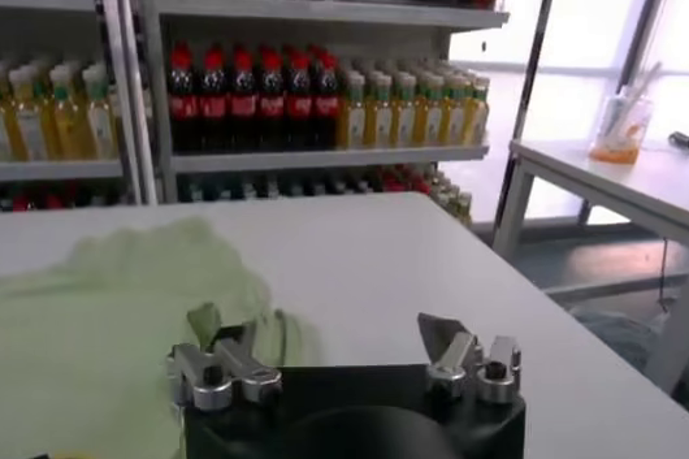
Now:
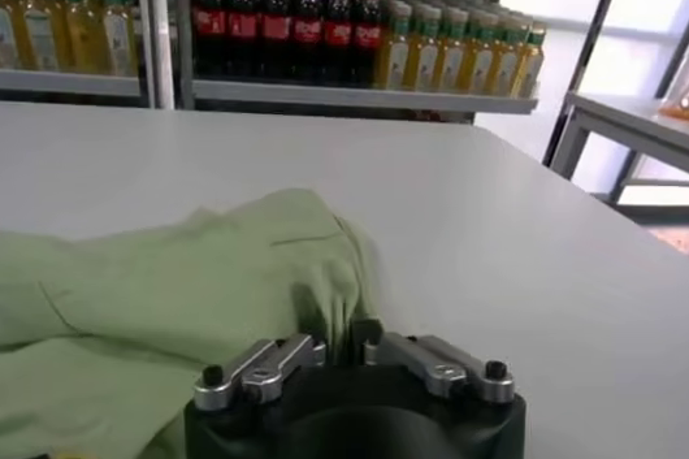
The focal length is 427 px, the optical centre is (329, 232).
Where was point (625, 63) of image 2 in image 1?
[576, 96]
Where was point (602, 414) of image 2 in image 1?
out of view
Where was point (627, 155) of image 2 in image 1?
hidden
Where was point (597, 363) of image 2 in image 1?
out of view
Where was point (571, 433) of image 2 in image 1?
out of view
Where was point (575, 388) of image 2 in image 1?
out of view
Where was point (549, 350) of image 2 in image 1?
out of view
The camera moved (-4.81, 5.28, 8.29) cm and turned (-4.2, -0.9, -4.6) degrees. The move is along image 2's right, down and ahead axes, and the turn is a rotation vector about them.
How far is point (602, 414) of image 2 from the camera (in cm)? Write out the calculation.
In image 1: out of view, so can't triangulate
Estimated depth ~ 20.2 cm
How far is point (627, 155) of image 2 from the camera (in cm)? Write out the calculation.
In image 1: hidden, so can't triangulate
Estimated depth ~ 212.2 cm
